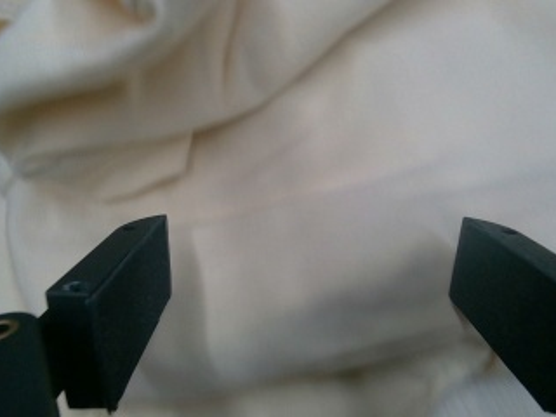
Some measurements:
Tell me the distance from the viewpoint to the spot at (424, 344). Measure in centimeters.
That's 9.6 centimeters.
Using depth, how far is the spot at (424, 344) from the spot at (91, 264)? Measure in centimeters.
roughly 8.0 centimeters
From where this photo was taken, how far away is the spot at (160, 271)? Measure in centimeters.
Looks like 8.2 centimeters.
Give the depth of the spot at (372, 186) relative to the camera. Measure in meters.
0.123 meters.
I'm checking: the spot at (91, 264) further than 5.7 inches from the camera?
No.
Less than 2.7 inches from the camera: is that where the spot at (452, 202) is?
No.
